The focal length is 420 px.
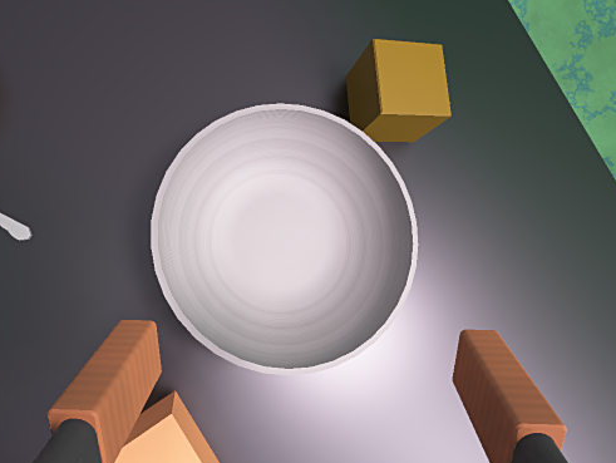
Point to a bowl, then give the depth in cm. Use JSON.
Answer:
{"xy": [284, 239], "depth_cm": 24.2}

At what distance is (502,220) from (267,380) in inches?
7.44

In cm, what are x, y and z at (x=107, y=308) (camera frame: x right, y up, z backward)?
(-10.3, -3.9, -21.6)

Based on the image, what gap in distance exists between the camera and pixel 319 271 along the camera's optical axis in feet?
0.80

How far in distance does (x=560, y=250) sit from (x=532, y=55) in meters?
0.15

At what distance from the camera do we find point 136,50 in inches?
9.42

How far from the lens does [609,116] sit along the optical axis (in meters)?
0.56

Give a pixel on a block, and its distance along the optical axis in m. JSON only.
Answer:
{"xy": [398, 90], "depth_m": 0.231}

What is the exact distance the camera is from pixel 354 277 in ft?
0.80

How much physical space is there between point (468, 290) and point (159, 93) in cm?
22.5

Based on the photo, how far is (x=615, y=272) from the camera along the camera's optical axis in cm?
31.0

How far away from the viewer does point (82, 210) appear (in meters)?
0.22

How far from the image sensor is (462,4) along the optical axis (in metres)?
0.31

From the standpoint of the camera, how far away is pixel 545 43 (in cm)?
57.8

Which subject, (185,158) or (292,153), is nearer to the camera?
(185,158)

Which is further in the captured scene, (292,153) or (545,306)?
(545,306)

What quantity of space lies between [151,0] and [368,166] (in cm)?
16.1

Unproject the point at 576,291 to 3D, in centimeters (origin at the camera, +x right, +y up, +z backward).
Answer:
(18.9, -4.2, -29.8)

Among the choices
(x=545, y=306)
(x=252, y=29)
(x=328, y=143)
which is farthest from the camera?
(x=545, y=306)
